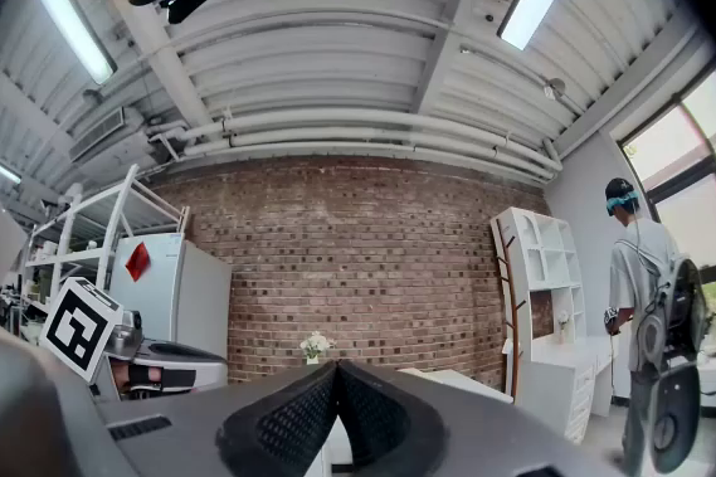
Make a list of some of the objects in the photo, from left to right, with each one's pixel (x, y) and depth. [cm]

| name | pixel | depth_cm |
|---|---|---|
| white refrigerator | [183, 296] | 74.3 |
| white flower bouquet | [316, 345] | 97.2 |
| white desk | [452, 378] | 97.2 |

